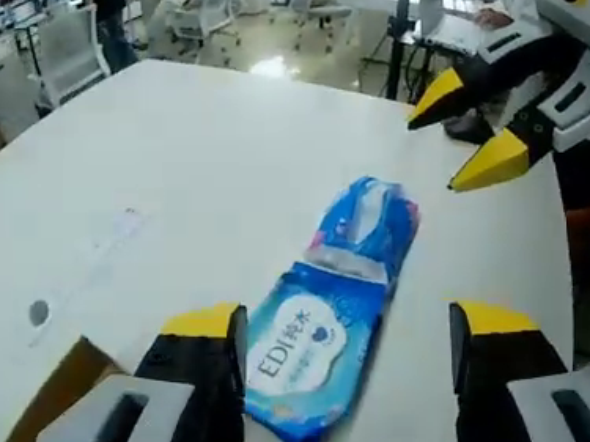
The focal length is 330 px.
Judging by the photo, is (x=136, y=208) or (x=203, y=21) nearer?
(x=136, y=208)

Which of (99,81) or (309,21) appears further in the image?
(309,21)

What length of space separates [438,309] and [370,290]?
85 millimetres

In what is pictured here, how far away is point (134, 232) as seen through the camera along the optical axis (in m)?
0.43

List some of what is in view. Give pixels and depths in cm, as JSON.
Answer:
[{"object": "white table", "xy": [121, 195], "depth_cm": 48.5}]

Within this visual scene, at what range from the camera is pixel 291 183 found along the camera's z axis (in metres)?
0.49

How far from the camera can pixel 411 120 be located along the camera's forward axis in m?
0.20

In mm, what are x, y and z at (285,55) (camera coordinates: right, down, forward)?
(-133, -1597, 2972)

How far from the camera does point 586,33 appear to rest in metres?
0.11

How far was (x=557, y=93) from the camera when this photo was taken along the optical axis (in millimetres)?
134

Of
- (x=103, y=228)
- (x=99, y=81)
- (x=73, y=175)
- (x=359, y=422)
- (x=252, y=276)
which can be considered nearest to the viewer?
(x=359, y=422)

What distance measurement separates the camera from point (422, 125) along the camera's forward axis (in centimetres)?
20.4

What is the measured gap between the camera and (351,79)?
255.9 cm

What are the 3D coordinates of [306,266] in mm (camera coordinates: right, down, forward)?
(10, 47, 342)

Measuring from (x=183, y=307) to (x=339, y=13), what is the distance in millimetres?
3208

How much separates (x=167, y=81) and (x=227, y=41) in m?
3.01

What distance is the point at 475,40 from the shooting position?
656 millimetres

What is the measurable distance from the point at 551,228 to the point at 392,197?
0.26 metres
